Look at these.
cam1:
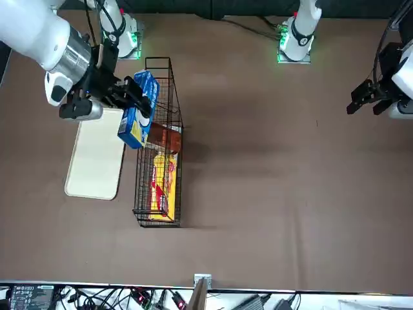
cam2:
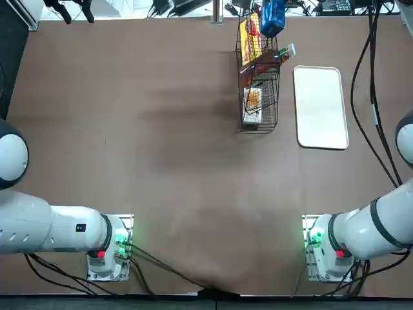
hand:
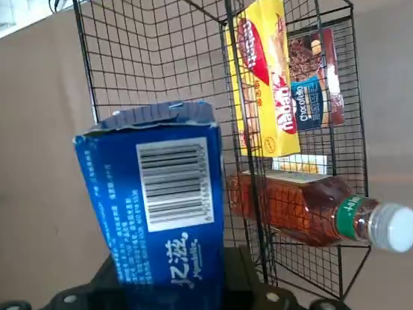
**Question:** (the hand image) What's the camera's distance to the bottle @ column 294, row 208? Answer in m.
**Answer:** Roughly 0.309 metres.

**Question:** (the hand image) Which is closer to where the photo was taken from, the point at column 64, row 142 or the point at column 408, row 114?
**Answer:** The point at column 408, row 114.

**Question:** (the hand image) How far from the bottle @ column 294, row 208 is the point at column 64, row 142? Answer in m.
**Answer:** Roughly 0.772 metres.

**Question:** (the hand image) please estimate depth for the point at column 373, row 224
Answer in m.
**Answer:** Roughly 0.245 metres.

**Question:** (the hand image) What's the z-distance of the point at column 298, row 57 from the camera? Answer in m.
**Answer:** Roughly 0.490 metres.

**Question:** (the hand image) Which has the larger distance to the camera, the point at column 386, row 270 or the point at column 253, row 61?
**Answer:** The point at column 386, row 270.

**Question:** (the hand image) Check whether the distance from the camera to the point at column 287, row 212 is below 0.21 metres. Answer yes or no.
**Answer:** No.

